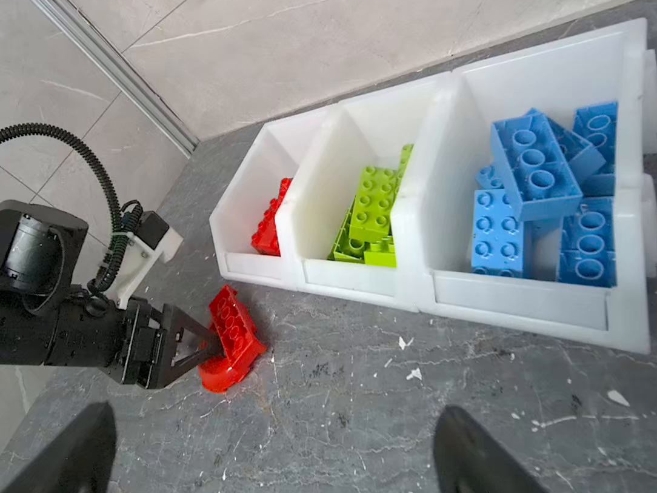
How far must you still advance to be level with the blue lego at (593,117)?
21.9 centimetres forward.

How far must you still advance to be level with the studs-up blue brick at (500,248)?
15.6 centimetres forward.

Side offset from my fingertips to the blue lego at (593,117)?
Around 23.2 centimetres right.

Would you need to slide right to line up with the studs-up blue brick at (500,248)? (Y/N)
Y.

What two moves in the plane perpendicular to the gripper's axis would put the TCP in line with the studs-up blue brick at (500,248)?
Move the gripper 14.9 centimetres right and 6.3 centimetres down.

